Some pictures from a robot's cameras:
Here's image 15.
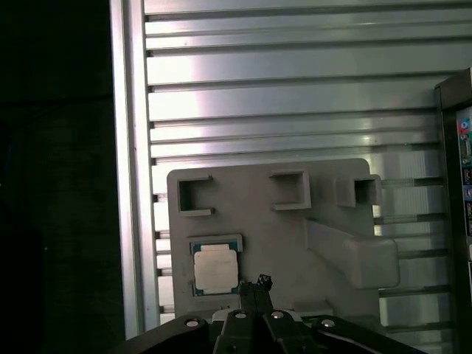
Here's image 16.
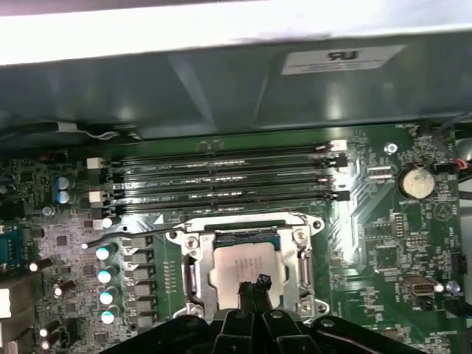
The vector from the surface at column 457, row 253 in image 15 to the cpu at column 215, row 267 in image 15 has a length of 254 millimeters.
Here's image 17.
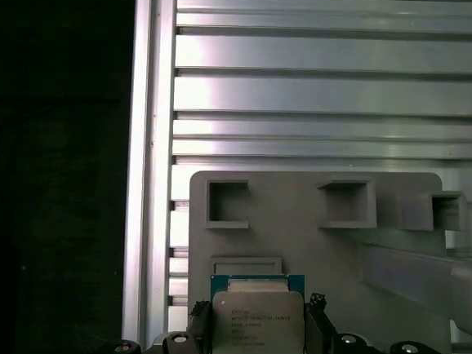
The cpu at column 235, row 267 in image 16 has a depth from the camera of 186 millimeters.
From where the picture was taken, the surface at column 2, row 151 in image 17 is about 1126 millimeters away.
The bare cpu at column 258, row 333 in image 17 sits 146 millimeters from the camera.
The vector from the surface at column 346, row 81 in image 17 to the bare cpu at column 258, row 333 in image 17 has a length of 234 millimeters.
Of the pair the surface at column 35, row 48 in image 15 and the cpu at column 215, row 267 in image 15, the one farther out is the surface at column 35, row 48 in image 15.
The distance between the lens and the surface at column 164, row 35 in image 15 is 322 millimeters.
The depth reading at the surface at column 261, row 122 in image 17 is 289 millimeters.
